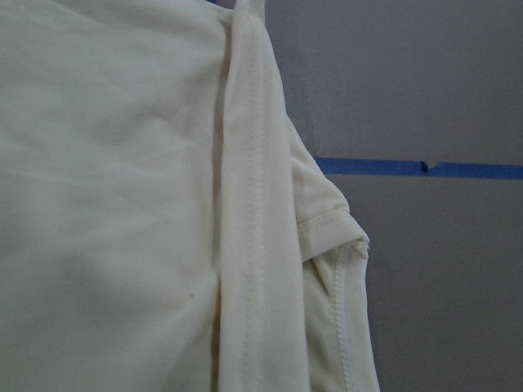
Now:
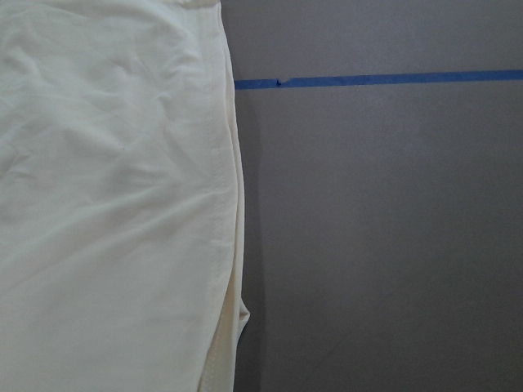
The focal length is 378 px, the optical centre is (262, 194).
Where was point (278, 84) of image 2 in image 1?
[423, 171]
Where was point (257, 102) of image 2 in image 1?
[402, 199]
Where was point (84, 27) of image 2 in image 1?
[91, 38]
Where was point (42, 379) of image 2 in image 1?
out of view
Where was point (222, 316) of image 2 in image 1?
out of view
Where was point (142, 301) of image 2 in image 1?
out of view
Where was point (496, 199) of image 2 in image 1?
out of view
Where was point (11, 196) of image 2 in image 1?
out of view
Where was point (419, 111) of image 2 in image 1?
out of view
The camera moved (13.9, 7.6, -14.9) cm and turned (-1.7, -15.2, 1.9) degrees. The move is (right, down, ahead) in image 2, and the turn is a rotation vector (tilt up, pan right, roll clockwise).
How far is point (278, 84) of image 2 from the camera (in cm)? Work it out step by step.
Same point in image 1: (423, 171)
Lens distortion: small
With the camera's turn undone = (423, 171) rotated by (1.7, 15.2, -1.9) degrees = (560, 147)
Parallax in x = 560 - 278 = 282 px
Pixels from centre = 560 - 262 = 298 px
Depth = (focal length × move right - pixels from centre × move ahead) / parallax = (378 × 13.9 - 298 × (-14.9)) / 282 = (5254.2 - (-4440.2)) / 282 = 9694.4 / 282 = 34.4 cm
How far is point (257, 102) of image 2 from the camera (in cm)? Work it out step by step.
Same point in image 1: (402, 199)
Lens distortion: small
With the camera's turn undone = (402, 199) rotated by (1.7, 15.2, -1.9) degrees = (532, 180)
Parallax in x = 532 - 257 = 275 px
Pixels from centre = 532 - 262 = 270 px
Depth = (focal length × move right - pixels from centre × move ahead) / parallax = (378 × 13.9 - 270 × (-14.9)) / 275 = (5254.2 - (-4023)) / 275 = 9277.2 / 275 = 33.7 cm
